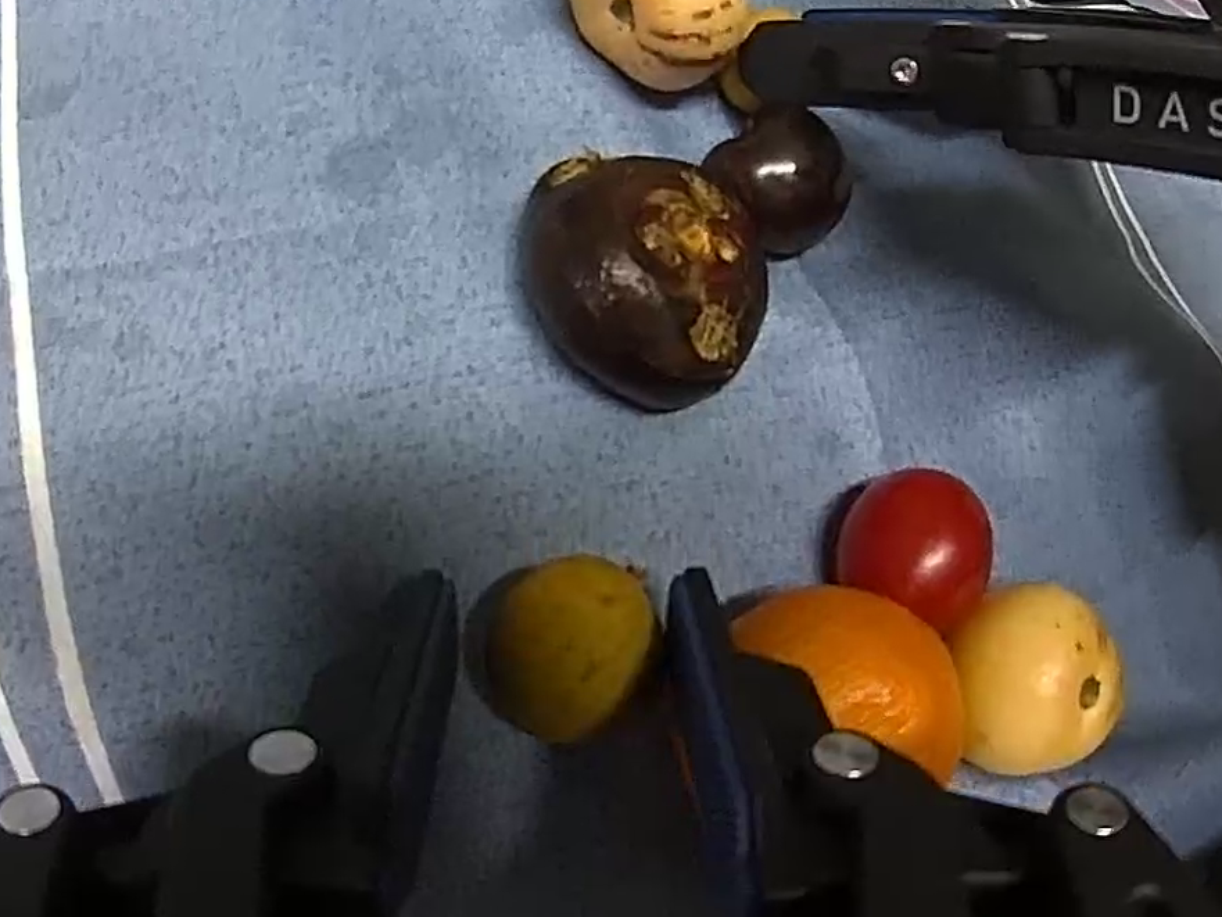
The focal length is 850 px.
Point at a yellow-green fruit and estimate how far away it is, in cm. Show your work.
Position in the image: (568, 648)
Endpoints: (497, 610), (643, 683)
Apparent size = √((643 - 497)² + (683 - 610)²) = 163 px
True size ≈ 2.3 cm
Depth = focal length × true size / apparent size = 850 × 2.3 / 163 = 12.0 cm
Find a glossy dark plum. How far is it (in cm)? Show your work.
Position in the image: (782, 178)
Endpoints: (747, 122), (828, 234)
Apparent size = √((828 - 747)² + (234 - 122)²) = 138 px
True size ≈ 2.8 cm
Depth = focal length × true size / apparent size = 850 × 2.8 / 138 = 17.2 cm
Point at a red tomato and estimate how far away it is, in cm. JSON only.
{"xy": [913, 543], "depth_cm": 13.3}
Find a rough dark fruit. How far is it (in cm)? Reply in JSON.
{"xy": [642, 279], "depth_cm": 13.6}
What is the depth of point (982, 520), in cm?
13.7
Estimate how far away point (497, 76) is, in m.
0.171
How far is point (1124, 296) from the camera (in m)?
0.212
